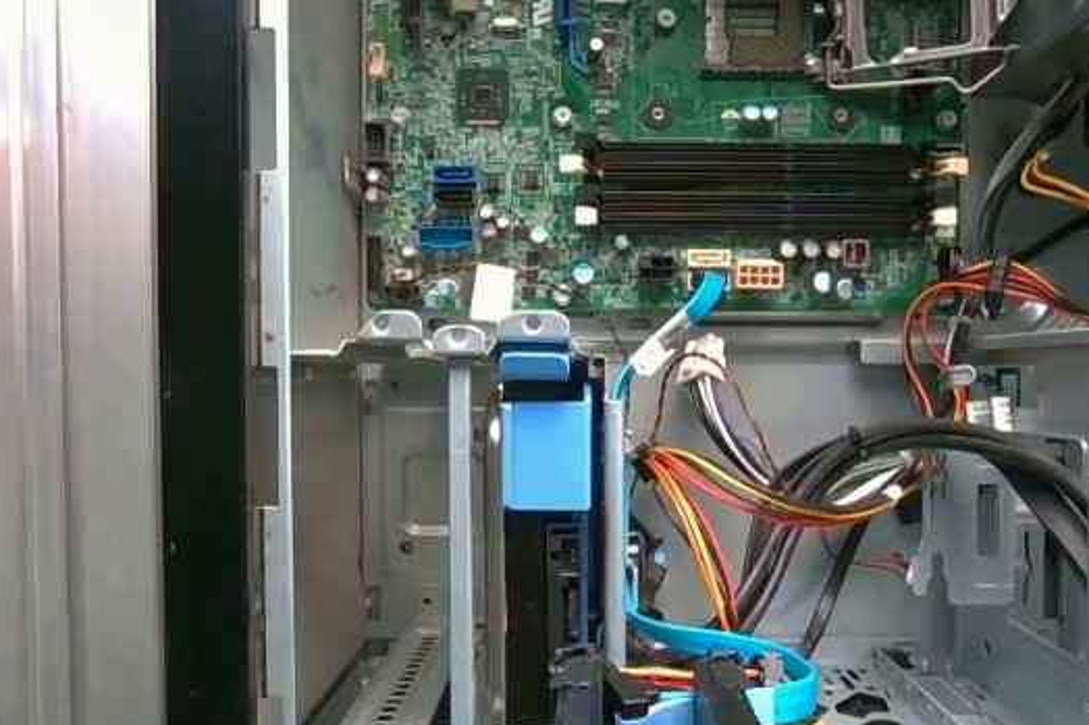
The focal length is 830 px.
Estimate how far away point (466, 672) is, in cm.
20.3
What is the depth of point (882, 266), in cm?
33.8
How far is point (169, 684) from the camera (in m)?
0.181
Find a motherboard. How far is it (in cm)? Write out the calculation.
Pixel: (603, 121)
Edge pixels: (364, 101), (959, 101)
Apparent span = 959 − 364 = 595 px
Real span ≈ 24.4 cm
Distance from the camera = focal length × real span / apparent span = 830 × 24.4 / 595 = 34.0 cm
